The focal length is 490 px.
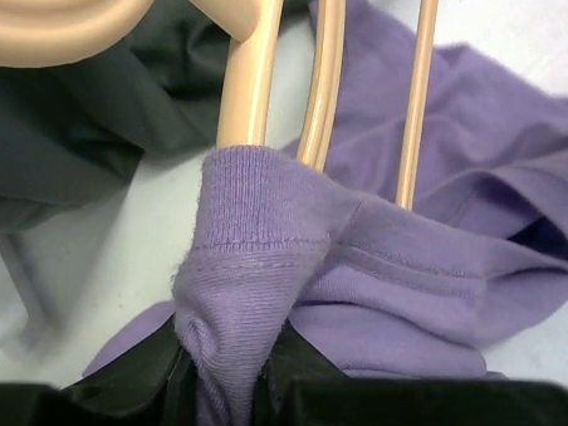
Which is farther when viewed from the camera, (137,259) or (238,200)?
(137,259)

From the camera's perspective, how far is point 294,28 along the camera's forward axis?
35.9cm

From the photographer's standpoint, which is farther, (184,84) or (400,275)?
(184,84)

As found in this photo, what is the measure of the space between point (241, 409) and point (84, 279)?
284mm

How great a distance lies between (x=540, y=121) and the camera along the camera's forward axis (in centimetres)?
29.2

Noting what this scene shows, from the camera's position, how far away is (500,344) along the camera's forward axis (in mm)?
293

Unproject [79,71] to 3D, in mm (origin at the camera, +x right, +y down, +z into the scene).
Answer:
(-111, -77, 265)

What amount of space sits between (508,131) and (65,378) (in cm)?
32.3

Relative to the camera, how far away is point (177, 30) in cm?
33.7

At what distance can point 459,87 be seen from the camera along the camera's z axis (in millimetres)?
307

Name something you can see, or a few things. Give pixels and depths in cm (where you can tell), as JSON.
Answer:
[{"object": "t-shirt", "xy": [397, 278], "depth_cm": 16.8}, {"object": "hanger", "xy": [259, 52]}]

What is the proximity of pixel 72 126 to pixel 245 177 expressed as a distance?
266 mm

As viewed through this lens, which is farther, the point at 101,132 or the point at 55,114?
the point at 101,132

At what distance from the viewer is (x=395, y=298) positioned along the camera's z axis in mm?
169

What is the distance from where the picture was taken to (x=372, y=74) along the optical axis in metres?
0.318

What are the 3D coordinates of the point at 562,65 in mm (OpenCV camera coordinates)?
(176, -93, 329)

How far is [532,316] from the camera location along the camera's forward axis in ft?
0.884

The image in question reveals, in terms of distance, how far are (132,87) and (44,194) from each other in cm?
9.9
